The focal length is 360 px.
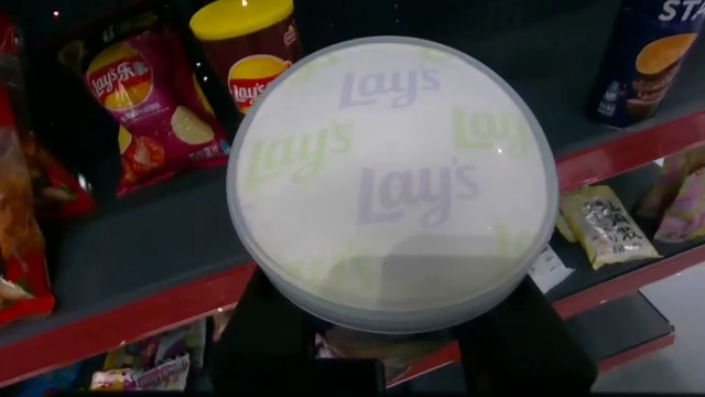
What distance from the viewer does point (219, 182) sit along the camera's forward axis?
0.437m

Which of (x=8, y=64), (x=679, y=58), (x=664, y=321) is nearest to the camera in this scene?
(x=679, y=58)

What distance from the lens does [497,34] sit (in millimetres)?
569

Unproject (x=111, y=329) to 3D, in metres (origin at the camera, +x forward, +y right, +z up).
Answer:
(0.340, -0.232, -0.117)

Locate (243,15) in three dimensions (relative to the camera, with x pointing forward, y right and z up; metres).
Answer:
(0.210, -0.065, 0.114)

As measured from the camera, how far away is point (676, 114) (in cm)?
37.1

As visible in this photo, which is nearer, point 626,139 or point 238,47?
point 238,47

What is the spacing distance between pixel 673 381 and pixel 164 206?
1.353 m

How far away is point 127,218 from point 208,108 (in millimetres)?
175

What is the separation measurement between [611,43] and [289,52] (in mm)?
338

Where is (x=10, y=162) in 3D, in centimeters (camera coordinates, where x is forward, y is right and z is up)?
(38.3, -37.2, 4.9)

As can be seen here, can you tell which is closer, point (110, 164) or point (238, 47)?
point (238, 47)

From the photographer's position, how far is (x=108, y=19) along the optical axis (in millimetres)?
413

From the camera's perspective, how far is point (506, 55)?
51.8 cm

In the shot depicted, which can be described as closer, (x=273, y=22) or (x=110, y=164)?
(x=273, y=22)

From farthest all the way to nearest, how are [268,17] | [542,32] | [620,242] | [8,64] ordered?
[620,242] > [542,32] > [8,64] > [268,17]

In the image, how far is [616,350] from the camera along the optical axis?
96.9 cm

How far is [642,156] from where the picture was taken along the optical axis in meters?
0.380

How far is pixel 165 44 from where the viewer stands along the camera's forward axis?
432mm

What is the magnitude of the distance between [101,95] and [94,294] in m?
0.224

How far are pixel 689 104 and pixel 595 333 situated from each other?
843mm

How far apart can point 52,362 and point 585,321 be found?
118.7 cm

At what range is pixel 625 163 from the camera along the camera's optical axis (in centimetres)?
37.9
